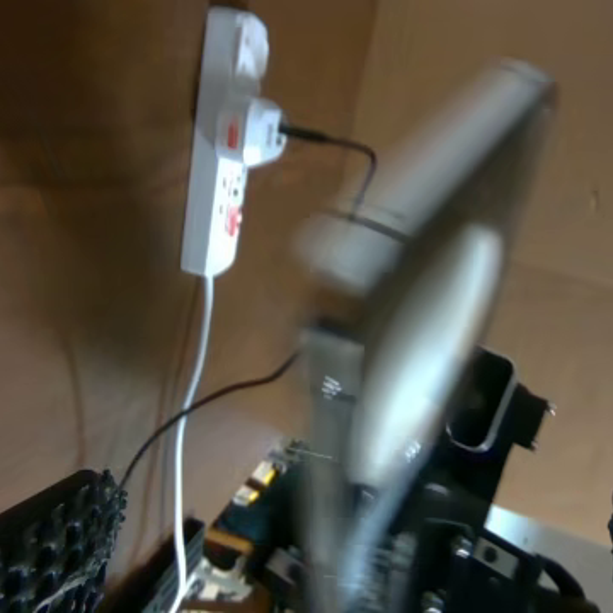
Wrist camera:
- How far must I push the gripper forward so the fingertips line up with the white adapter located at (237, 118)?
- 350 mm
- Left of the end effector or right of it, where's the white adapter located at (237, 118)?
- Left
